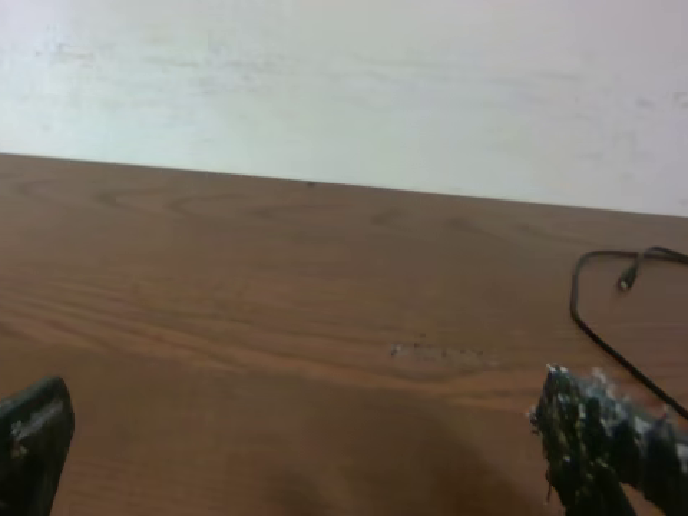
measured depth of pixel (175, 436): 276 mm.
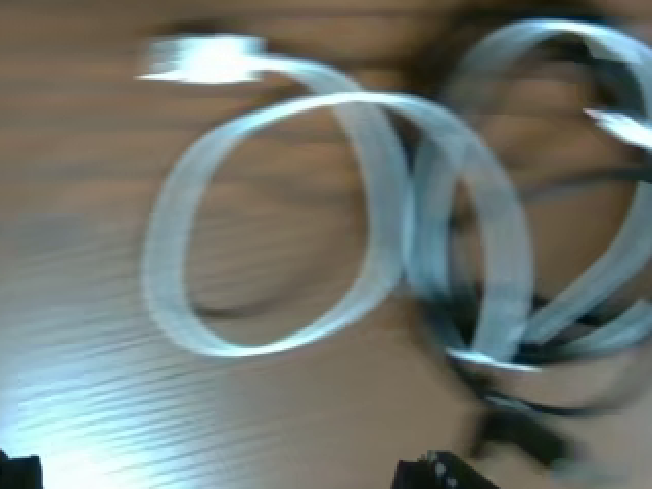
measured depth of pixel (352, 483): 264 mm.
